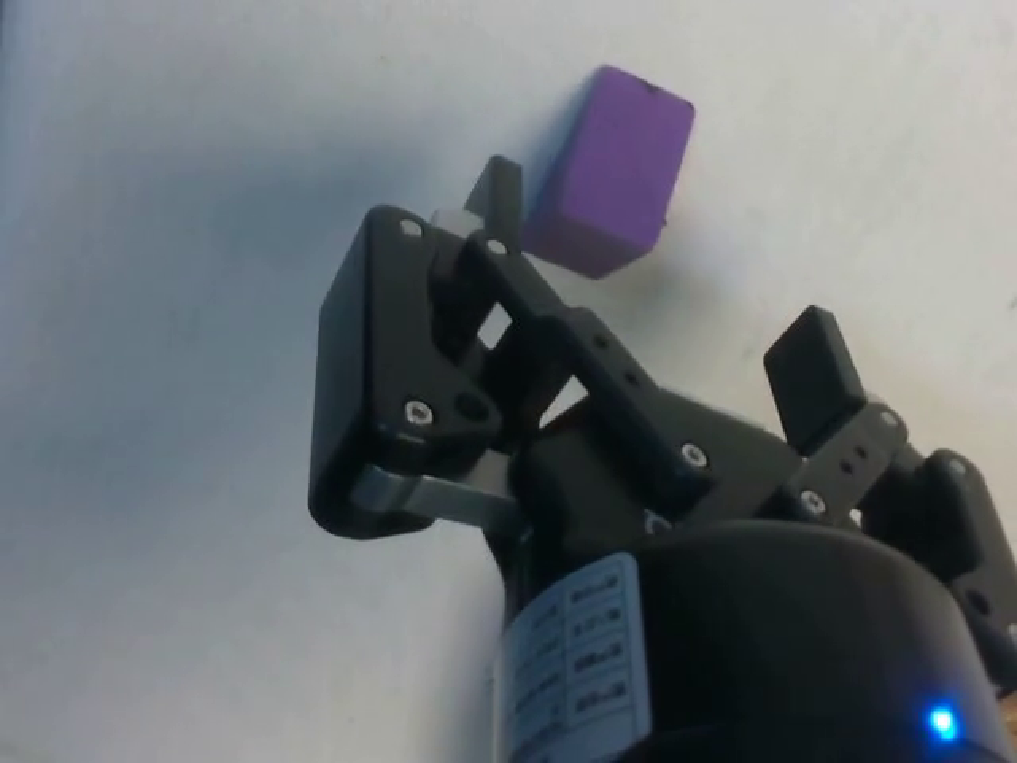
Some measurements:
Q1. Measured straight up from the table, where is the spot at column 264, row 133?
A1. 0.0cm

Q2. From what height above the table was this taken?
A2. 26.1cm

